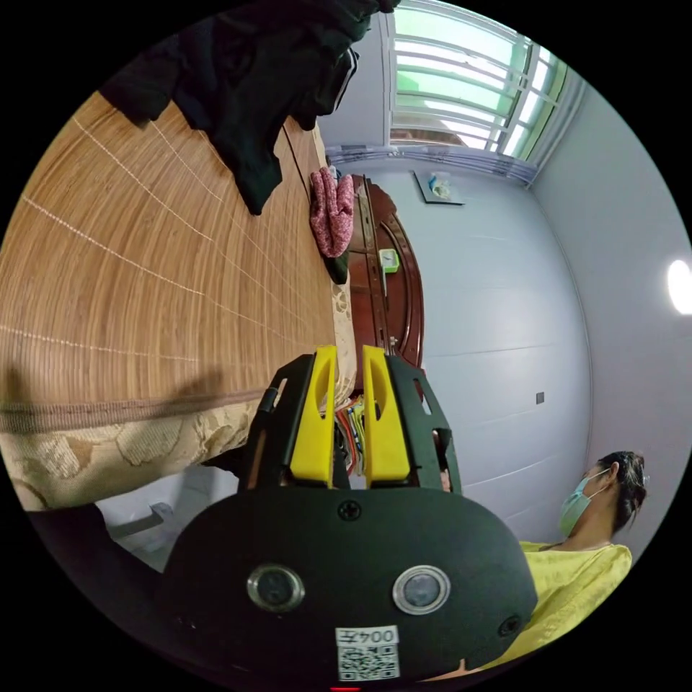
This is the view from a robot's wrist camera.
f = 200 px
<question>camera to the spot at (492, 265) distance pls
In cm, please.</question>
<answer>179.1 cm</answer>
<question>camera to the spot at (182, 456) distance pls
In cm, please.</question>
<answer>15.7 cm</answer>
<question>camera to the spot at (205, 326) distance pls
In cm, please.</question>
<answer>21.2 cm</answer>
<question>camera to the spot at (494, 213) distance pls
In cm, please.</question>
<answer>185.7 cm</answer>
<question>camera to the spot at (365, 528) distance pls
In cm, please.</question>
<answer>4.2 cm</answer>
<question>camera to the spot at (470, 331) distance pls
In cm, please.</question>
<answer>174.7 cm</answer>
